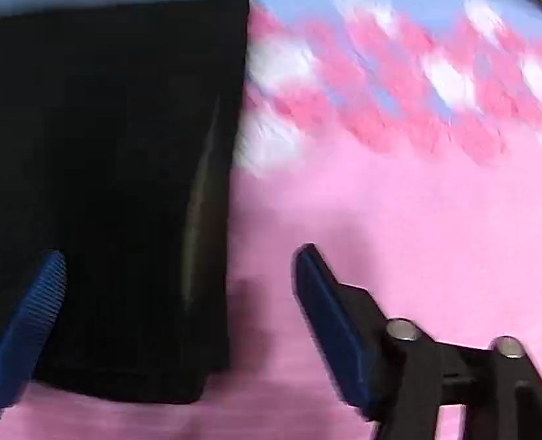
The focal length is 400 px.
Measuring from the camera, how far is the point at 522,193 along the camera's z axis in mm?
146

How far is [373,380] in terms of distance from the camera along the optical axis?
0.07 metres

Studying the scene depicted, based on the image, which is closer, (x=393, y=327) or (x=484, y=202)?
(x=393, y=327)

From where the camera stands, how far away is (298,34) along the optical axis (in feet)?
0.60

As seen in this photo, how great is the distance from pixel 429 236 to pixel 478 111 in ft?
0.25

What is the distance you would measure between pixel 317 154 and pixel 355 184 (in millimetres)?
19

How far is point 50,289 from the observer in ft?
0.30

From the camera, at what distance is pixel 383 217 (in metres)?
0.14

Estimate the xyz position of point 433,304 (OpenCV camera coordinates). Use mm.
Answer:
(54, 29, 123)

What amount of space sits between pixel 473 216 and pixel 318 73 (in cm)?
9.1

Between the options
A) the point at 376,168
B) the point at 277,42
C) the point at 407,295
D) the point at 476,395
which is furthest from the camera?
the point at 277,42

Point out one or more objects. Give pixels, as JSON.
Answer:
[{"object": "pants", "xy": [23, 152]}]

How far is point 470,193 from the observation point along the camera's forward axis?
145 millimetres

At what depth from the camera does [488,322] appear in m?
0.12

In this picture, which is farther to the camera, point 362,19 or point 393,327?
point 362,19

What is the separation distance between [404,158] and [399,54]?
65 mm

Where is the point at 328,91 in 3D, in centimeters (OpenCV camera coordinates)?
(2.6, -5.4, 16.7)

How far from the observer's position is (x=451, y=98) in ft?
0.56
